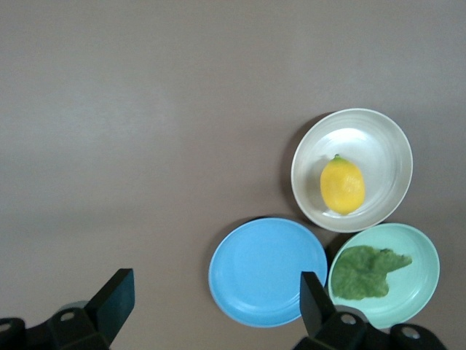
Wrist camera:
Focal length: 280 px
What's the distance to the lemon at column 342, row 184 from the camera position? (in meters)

The lemon at column 342, row 184 sits about 0.410 meters away.

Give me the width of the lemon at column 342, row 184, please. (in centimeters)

Something like 7.0 centimeters.

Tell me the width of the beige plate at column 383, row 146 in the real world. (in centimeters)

19.9 centimeters wide.

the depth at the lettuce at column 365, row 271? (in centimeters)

Approximately 49.4 centimeters.

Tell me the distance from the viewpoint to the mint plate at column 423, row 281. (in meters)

I'd say 0.499 meters.

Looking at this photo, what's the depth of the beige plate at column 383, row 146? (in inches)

That's 17.9 inches.

